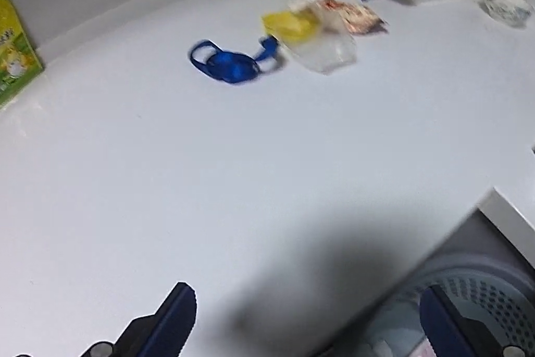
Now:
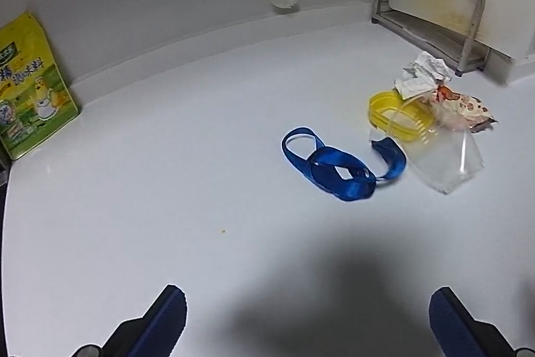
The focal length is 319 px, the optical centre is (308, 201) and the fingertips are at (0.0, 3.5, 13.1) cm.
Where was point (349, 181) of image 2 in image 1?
[234, 66]
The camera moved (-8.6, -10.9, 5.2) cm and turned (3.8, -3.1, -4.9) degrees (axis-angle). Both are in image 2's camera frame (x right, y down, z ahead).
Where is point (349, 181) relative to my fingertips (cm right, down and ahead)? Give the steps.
Match in image 1: (234, 66)
Lens distortion: too large to triangulate
Estimated depth ≈ 27.5 cm
Right of the camera = (x − centre x) × depth / focal length = (349 − 308) × 27.5 / 319 = 3.5 cm
Down from the camera = (y − centre y) × depth / focal length = (181 − 201) × 27.5 / 319 = -1.7 cm
From the fingertips = (right, down, depth) − fingertips = (3.5, -1.7, 27.5) − (0.0, 3.5, 13.1) = (3.5, -5.2, 14.4) cm
Between the fingers? no
